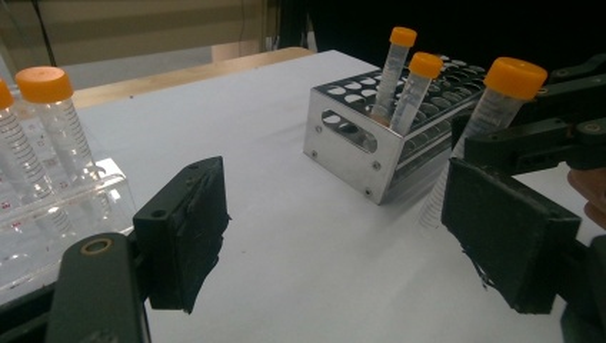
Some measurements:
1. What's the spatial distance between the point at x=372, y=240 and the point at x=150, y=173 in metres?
~0.203 m
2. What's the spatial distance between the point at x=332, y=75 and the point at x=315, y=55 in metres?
~0.094 m
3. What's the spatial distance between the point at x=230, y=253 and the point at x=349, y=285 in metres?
~0.086 m
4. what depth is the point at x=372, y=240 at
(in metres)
~0.245 m
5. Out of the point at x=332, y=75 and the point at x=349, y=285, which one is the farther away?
the point at x=332, y=75
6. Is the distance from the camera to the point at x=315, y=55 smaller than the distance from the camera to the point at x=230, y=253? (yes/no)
no
